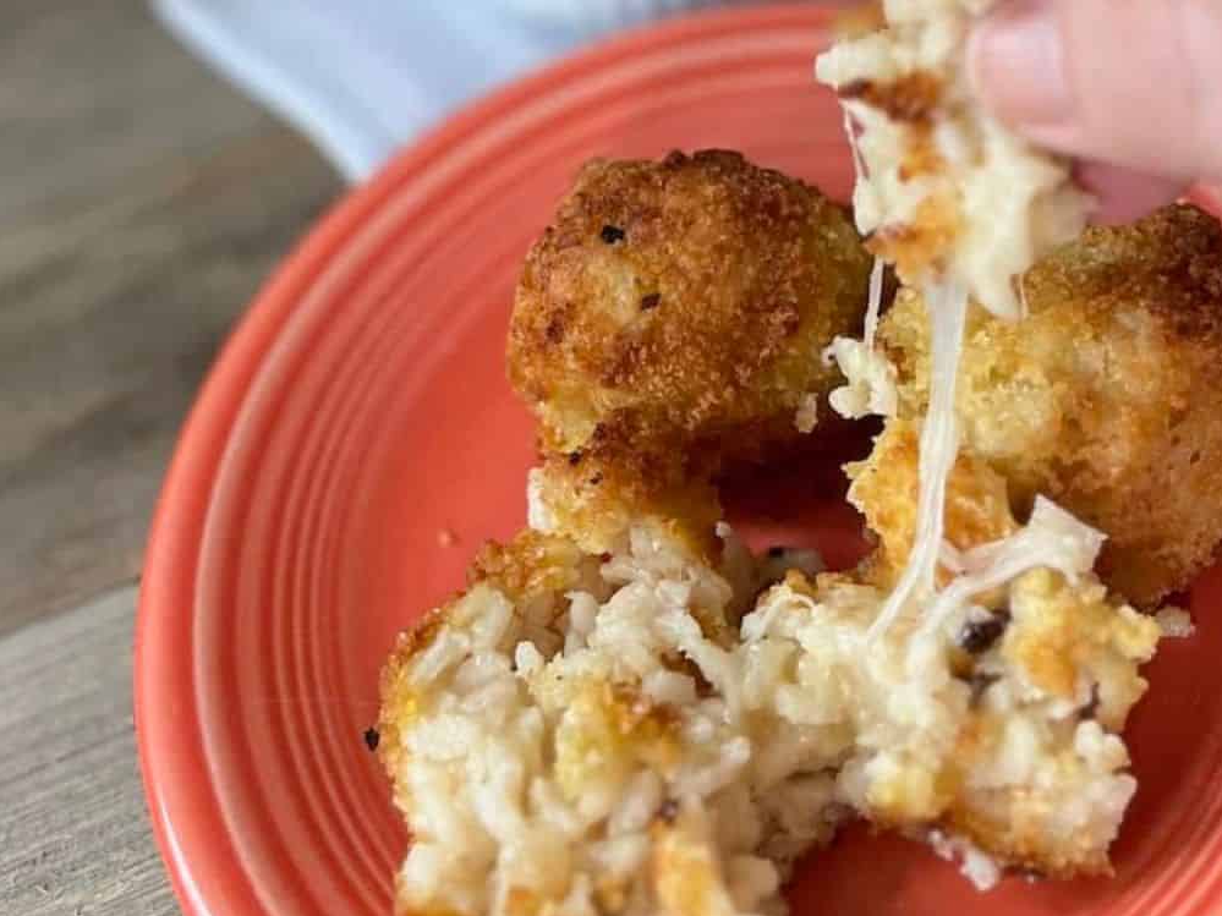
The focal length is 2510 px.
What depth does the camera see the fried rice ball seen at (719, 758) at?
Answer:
0.298 m
